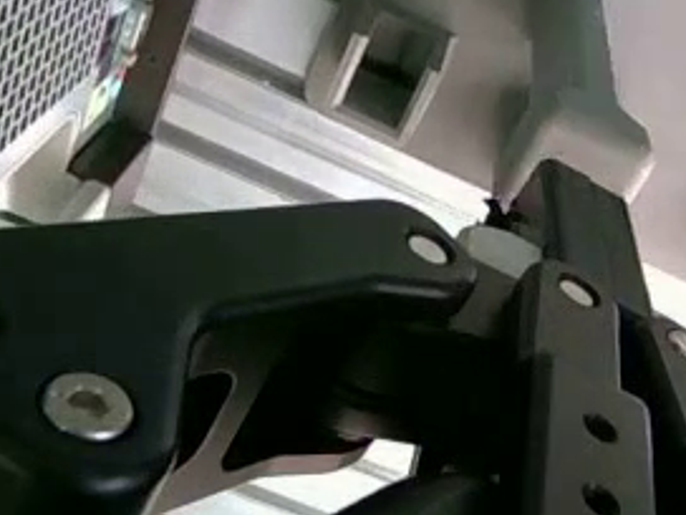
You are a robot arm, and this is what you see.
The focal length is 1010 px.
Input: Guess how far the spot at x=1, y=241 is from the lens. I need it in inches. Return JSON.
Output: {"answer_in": 3.5}
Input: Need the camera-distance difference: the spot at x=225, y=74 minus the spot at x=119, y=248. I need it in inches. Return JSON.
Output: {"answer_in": 11.2}
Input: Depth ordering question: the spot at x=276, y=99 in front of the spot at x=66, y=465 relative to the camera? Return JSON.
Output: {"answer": false}
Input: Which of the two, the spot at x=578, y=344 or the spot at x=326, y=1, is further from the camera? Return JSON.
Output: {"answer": "spot at x=326, y=1"}
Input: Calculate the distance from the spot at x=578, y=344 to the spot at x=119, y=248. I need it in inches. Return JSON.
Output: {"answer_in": 1.9}
